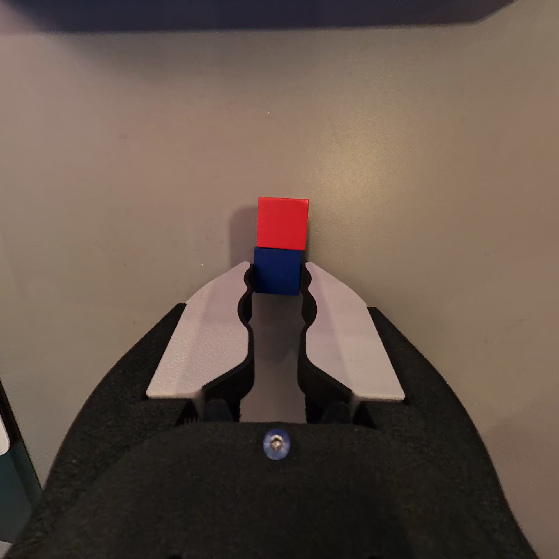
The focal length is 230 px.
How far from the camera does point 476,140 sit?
0.119m

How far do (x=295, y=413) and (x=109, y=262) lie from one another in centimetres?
17.7

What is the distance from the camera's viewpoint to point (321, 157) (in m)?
0.130

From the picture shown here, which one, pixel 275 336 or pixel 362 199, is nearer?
pixel 362 199

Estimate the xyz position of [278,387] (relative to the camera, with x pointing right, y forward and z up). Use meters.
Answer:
(-0.001, 0.178, -0.082)

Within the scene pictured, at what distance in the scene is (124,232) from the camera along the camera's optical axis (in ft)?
0.514

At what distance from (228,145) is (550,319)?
0.706 ft

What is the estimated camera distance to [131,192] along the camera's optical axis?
0.148 metres

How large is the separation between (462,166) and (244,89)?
12.2 cm

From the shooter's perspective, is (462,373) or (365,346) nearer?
(365,346)

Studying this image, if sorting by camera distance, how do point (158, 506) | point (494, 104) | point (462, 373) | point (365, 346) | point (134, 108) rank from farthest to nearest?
point (462, 373), point (134, 108), point (494, 104), point (365, 346), point (158, 506)

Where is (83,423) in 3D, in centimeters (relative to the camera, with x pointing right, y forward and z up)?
(-4.6, 5.5, -3.4)

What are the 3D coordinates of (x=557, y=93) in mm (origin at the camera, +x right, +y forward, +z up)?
(130, 110, 87)

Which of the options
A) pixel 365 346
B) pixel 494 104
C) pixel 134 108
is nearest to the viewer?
pixel 365 346

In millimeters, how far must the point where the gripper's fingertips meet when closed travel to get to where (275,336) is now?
53

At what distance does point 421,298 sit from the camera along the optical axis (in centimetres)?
14.5

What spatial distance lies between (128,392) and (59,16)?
0.649ft

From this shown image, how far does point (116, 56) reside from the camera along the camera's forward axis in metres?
0.128

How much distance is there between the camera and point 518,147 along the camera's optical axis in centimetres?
11.7

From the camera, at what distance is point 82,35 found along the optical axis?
12.7 centimetres

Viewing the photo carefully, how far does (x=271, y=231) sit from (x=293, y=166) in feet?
0.144

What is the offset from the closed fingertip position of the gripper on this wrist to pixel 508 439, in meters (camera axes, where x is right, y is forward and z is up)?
(0.163, 0.021, -0.121)

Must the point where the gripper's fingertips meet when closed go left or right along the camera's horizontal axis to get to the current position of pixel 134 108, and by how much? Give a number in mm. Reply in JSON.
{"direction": "left", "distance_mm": 82}

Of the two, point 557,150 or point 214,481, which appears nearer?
point 214,481

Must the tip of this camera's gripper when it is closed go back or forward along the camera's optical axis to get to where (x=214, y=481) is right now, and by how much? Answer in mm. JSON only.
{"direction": "back", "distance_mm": 100}

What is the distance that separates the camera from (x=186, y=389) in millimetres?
63

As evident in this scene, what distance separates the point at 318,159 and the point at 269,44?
0.059m
